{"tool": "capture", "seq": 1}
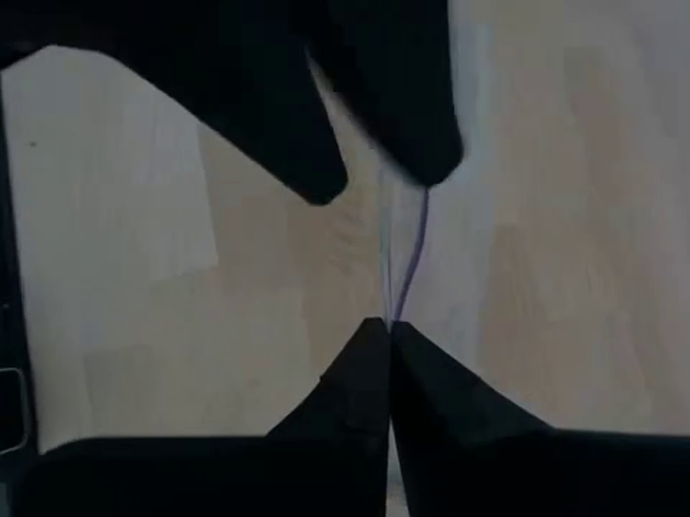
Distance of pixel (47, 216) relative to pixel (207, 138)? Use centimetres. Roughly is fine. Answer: 11
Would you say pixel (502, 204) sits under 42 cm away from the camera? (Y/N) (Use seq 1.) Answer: Y.
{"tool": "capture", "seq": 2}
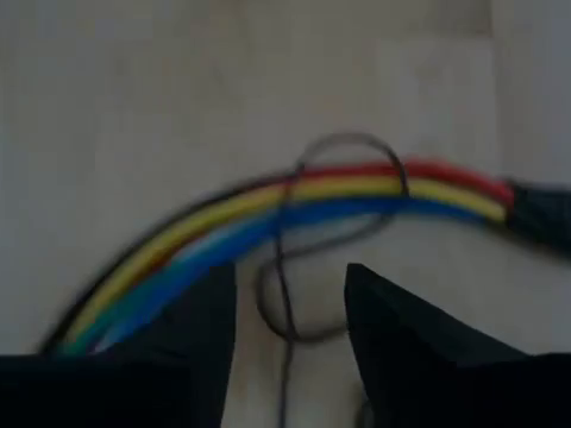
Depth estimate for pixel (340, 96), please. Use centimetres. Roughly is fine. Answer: 14
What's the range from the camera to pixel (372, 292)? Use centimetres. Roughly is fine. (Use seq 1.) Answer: 26
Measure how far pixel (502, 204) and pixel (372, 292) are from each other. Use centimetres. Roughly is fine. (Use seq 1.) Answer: 9
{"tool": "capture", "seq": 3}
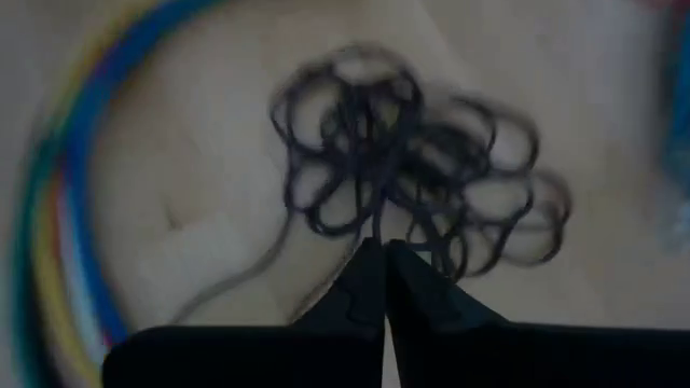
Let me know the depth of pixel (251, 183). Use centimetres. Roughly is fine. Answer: 15
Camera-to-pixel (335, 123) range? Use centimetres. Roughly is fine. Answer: 16
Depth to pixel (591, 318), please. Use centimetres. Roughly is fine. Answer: 16
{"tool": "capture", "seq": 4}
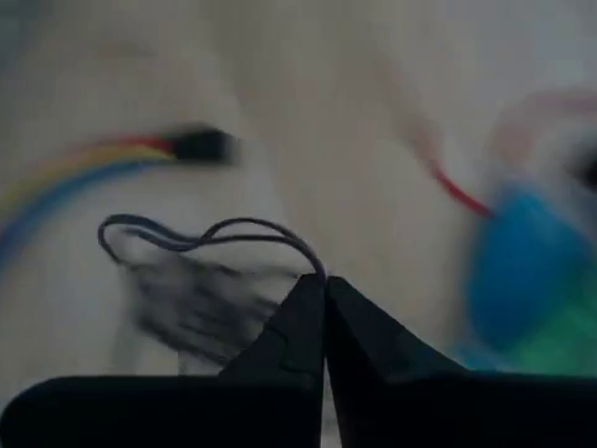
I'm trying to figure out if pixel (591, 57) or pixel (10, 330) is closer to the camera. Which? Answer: pixel (10, 330)
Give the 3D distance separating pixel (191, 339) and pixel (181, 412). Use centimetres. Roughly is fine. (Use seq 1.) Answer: 4
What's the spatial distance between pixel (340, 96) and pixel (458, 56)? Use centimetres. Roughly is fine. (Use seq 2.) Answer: 4
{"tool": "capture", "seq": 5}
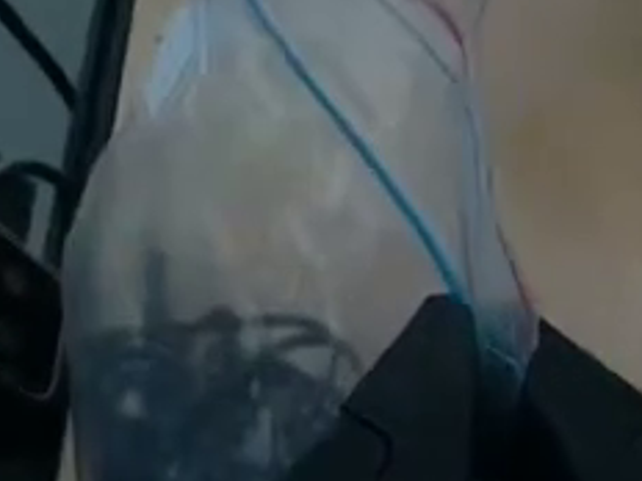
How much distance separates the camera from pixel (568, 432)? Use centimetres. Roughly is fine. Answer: 7
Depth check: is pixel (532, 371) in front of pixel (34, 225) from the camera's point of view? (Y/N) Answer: Y.
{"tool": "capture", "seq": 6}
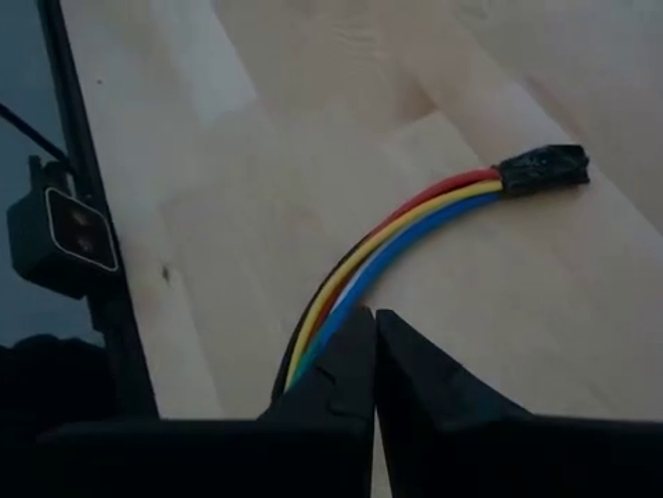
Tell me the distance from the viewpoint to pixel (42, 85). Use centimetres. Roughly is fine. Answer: 37
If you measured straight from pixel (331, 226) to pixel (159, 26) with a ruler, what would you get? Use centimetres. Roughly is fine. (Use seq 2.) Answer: 9
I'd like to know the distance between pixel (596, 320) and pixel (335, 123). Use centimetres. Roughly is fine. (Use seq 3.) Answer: 15
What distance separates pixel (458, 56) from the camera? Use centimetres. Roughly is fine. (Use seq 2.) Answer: 14
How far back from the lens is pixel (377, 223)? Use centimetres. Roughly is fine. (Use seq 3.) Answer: 15
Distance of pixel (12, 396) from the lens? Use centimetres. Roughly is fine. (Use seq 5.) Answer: 25
